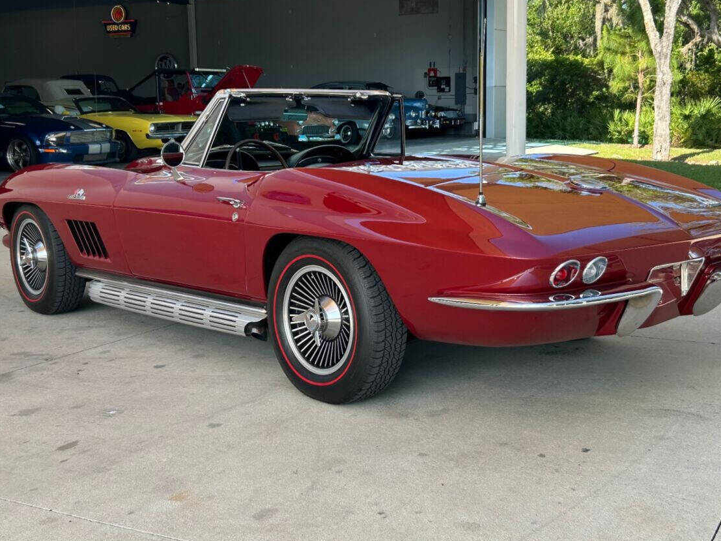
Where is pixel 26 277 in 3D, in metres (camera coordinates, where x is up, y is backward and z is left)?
(-0.04, -5.58, 2.00)

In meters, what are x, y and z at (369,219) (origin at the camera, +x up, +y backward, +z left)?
(0.20, -3.60, -0.04)

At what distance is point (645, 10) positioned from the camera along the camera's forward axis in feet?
63.7

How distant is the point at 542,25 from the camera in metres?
41.2

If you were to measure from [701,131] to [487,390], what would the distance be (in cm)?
2093

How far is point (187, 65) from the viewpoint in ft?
108

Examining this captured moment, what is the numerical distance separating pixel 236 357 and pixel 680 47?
78.3ft

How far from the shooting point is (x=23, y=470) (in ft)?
10.7

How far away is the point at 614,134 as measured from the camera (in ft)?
81.3

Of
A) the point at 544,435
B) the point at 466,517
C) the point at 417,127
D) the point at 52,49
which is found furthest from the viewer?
the point at 52,49

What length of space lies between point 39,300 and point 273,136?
1.83m

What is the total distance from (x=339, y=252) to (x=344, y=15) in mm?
27623

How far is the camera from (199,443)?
3.48 meters

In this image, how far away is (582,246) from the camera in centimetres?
337

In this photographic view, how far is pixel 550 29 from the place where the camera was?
1618 inches

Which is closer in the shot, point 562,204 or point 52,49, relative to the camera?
point 562,204

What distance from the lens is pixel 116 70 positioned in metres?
33.1

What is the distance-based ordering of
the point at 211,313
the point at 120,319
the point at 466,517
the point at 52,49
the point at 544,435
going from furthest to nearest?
the point at 52,49, the point at 120,319, the point at 211,313, the point at 544,435, the point at 466,517

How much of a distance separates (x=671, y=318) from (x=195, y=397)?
205 cm

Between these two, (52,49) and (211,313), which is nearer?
(211,313)

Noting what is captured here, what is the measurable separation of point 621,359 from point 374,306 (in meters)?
1.50

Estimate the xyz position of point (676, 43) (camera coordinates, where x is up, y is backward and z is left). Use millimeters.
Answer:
(6292, -25479, -8757)
